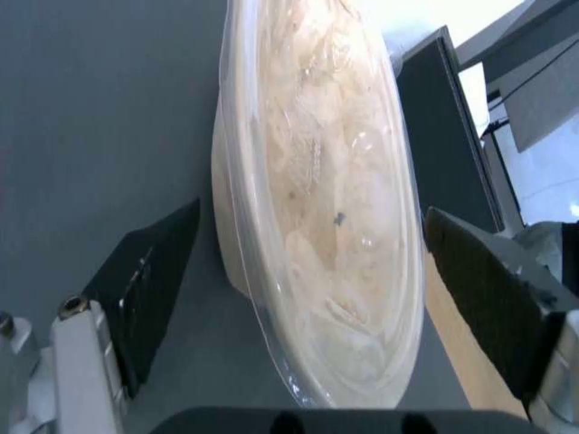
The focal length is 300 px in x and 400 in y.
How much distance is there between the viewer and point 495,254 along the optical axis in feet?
0.296

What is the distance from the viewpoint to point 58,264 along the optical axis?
0.103m

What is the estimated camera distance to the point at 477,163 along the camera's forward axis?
359 millimetres

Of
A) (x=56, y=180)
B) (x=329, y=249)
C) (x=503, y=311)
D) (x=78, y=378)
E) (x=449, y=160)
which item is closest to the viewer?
(x=78, y=378)

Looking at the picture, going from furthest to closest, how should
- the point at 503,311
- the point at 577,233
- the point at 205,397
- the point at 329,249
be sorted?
the point at 577,233
the point at 329,249
the point at 205,397
the point at 503,311

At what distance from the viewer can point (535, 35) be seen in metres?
0.524

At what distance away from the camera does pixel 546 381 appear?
0.075 m

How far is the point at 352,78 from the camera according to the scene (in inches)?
8.25

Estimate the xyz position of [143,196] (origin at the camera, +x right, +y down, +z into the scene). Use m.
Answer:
(-0.065, -0.008, 0.131)

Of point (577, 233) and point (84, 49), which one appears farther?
point (577, 233)

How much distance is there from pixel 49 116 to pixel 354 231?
15.3 cm

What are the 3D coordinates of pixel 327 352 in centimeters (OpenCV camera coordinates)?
(1.3, 3.4, 9.9)

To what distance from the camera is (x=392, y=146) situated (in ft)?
0.674

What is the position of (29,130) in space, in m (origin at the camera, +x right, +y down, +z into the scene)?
(-0.094, -0.024, 0.106)

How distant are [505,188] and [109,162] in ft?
9.500

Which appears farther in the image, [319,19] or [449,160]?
[449,160]

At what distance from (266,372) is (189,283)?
5.8cm

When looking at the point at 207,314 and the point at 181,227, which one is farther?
the point at 207,314

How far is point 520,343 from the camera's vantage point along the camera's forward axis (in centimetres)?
8.1

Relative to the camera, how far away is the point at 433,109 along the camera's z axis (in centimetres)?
36.0

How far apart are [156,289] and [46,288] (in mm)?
42

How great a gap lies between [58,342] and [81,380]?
1.2cm

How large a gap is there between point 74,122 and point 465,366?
50.8 centimetres
